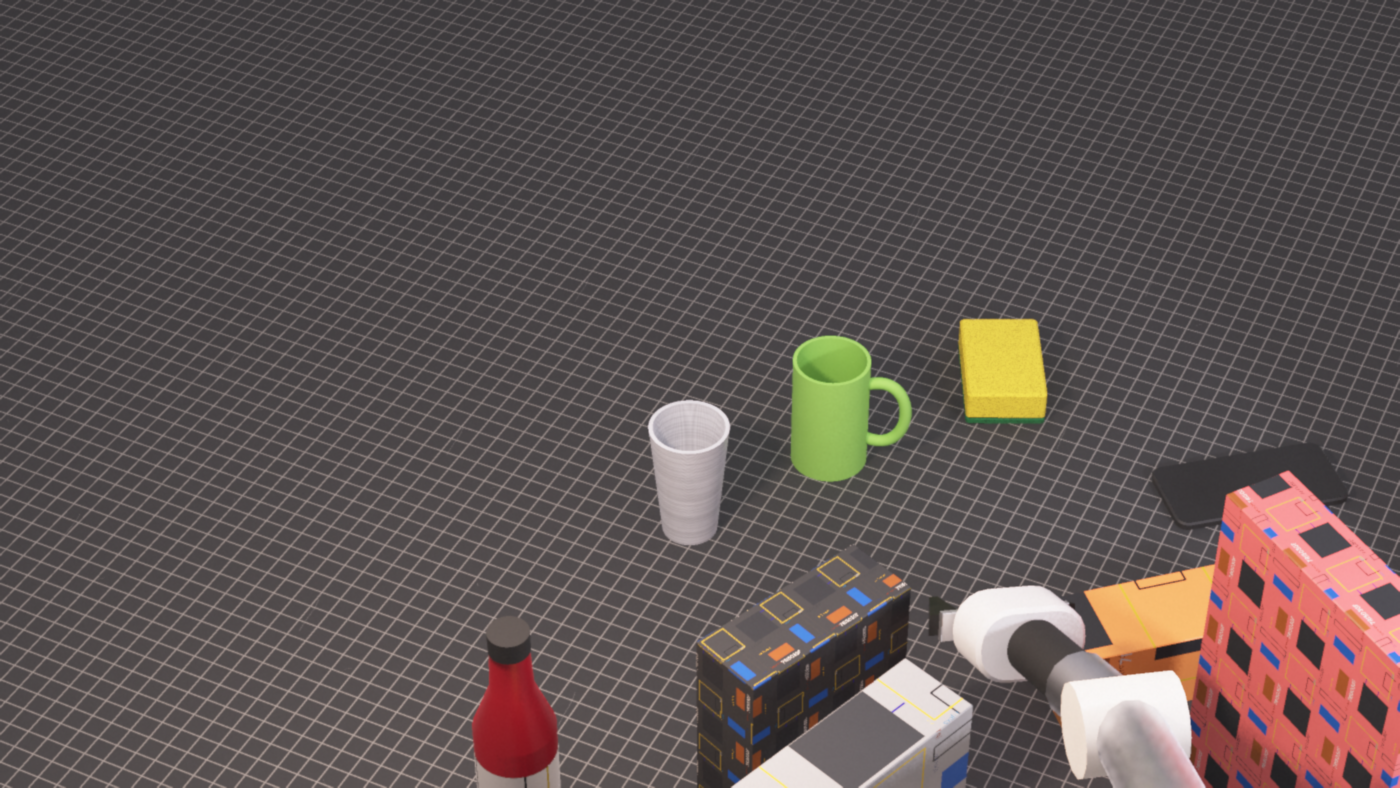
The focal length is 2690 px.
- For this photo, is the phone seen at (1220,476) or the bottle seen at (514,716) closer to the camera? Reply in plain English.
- Of the phone seen at (1220,476) and the bottle seen at (514,716), the lower depth value goes to the bottle.
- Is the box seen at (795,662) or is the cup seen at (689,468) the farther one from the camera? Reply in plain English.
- Measured from the camera, the farther of the box seen at (795,662) and the cup seen at (689,468) is the cup.
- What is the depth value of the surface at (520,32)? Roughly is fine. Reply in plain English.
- The surface at (520,32) lies at roughly 9 feet from the camera.
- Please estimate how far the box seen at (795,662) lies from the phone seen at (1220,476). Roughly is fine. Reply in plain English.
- Between the box seen at (795,662) and the phone seen at (1220,476), the distance is 2 feet.
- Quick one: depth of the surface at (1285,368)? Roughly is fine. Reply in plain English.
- Along the camera's viewing axis, the surface at (1285,368) is 8 feet out.
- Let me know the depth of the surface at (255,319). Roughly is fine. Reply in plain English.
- Relative to the camera, the surface at (255,319) sits at a depth of 8 feet.
